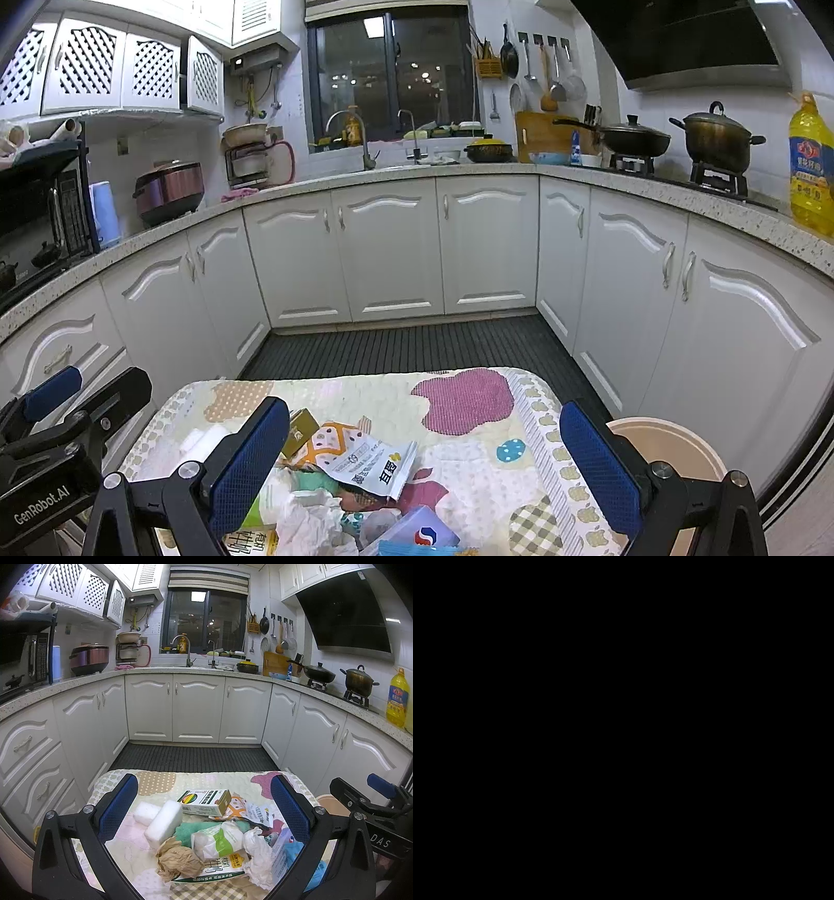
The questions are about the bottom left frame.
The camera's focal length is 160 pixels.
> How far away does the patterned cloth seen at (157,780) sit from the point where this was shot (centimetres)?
Approximately 39.6 centimetres
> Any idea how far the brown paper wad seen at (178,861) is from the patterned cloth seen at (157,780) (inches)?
Approximately 10.5 inches
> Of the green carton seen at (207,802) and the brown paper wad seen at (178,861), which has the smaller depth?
The brown paper wad
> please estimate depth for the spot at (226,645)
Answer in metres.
Approximately 1.810 metres
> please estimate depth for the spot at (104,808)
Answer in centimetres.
Approximately 6.7 centimetres
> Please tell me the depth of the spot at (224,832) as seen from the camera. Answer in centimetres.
Approximately 20.8 centimetres
